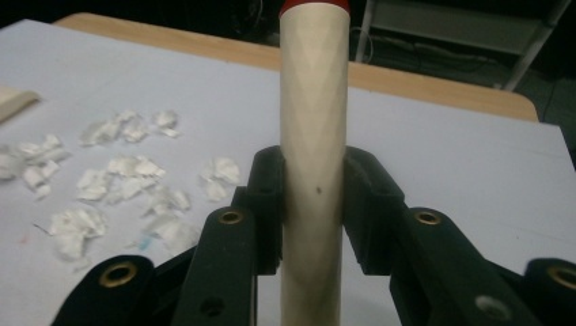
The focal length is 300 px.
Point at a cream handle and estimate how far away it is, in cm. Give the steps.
Position in the image: (313, 136)
Edges: (285, 163), (343, 163)
Apparent span = 343 - 285 = 58 px
True span ≈ 1.8 cm
Distance = focal length · true span / apparent span = 300 · 1.8 / 58 = 9.3 cm
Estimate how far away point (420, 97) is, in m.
0.383
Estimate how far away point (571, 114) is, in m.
1.428
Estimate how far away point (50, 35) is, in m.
0.467
